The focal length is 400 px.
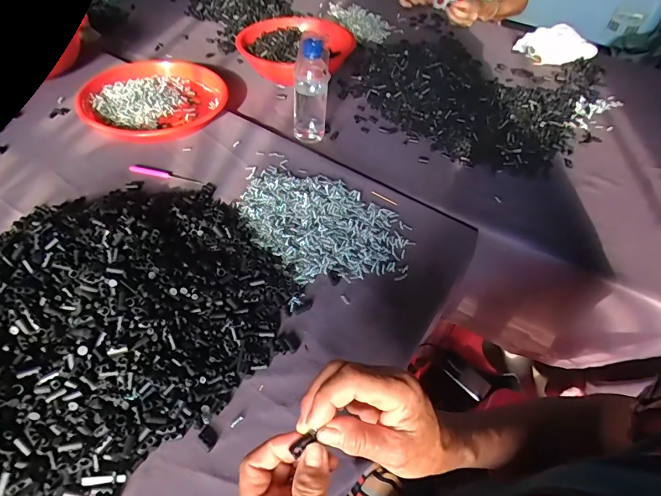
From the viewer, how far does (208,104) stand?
0.752 metres

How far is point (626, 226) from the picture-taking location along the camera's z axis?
65.4 centimetres

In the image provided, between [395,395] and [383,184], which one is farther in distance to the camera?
[383,184]

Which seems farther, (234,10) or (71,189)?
(234,10)

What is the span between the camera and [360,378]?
0.858 ft

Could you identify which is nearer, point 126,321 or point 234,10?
point 126,321

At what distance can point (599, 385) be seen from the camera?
72.7 cm

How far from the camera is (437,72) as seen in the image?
804mm

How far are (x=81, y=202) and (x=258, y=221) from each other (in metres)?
0.256

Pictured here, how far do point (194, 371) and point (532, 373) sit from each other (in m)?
0.886

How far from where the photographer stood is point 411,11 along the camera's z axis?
1105 mm

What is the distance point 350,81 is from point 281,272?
1.889ft

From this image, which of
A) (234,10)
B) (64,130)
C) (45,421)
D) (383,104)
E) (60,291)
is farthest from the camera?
(234,10)

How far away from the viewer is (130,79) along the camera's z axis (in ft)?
2.523

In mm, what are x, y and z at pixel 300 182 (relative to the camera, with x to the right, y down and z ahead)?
(-48, -104, 626)

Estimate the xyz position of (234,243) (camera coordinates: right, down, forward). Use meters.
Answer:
(-0.126, -0.006, 0.518)

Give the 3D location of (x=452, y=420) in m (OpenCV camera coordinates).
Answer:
(0.098, 0.139, 0.319)

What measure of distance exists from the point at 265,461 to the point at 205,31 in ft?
3.378

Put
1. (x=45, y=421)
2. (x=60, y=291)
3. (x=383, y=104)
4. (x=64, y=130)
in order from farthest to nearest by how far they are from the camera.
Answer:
1. (x=383, y=104)
2. (x=64, y=130)
3. (x=60, y=291)
4. (x=45, y=421)

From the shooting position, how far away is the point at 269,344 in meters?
0.447

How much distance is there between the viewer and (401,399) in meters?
0.268

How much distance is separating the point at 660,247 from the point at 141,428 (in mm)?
756

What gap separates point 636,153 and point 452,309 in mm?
486
